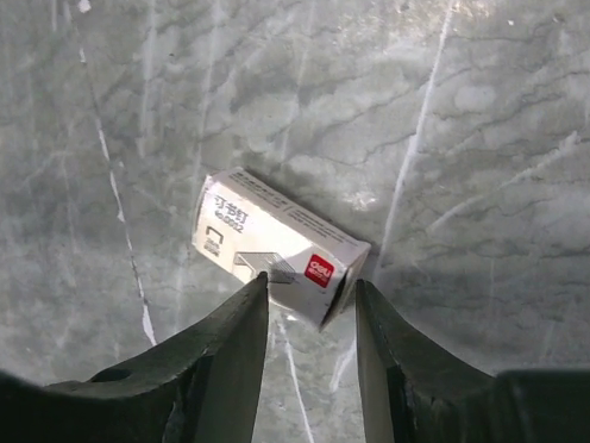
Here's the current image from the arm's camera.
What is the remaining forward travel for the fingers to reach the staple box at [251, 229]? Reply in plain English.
0.5 in ahead.
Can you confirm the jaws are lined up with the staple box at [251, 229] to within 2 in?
Yes
